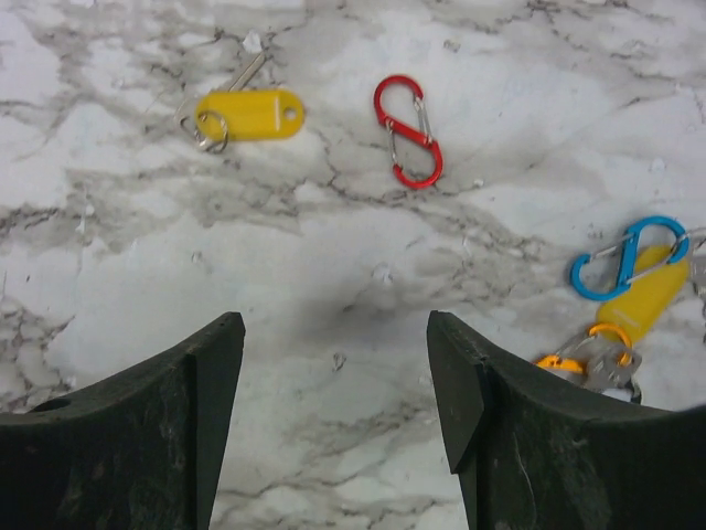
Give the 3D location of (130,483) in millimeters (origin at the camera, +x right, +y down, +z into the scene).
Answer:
(-37, 36, 72)

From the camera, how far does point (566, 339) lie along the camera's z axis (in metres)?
0.20

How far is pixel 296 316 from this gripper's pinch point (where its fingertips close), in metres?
0.06

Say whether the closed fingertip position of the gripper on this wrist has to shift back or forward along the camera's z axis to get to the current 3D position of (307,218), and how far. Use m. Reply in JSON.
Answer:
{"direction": "forward", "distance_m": 0.052}

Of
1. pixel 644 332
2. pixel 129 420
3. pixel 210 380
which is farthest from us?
pixel 644 332

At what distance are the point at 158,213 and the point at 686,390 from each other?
0.847 feet

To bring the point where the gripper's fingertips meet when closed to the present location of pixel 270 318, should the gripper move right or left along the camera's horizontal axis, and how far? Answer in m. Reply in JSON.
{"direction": "left", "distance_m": 0.033}

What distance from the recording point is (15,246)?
0.685 feet

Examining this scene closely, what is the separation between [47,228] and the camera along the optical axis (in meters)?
0.21

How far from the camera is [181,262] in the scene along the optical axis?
0.20m

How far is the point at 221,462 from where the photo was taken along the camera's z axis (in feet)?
0.40

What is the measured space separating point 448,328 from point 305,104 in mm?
129

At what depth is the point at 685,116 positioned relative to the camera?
7.52 inches

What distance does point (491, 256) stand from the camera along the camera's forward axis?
7.79 inches

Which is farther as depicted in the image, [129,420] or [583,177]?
[583,177]

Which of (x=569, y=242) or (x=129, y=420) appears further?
(x=569, y=242)

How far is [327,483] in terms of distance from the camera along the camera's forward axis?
8.13 inches

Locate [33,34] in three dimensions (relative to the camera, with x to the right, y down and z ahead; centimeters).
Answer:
(-15.3, -11.0, 20.4)

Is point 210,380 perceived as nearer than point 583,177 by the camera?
Yes

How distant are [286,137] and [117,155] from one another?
0.08 meters

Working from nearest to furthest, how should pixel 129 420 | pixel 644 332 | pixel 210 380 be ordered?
pixel 129 420
pixel 210 380
pixel 644 332

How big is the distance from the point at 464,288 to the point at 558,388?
0.12 metres

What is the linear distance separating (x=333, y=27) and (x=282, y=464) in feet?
0.68

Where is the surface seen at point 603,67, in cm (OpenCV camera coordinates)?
(11.1, -8.9, 19.2)

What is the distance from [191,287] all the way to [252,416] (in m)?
0.07

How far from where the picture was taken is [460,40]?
19.5 centimetres

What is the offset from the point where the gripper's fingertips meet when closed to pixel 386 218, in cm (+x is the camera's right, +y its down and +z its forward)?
(2.1, -4.1, 5.0)
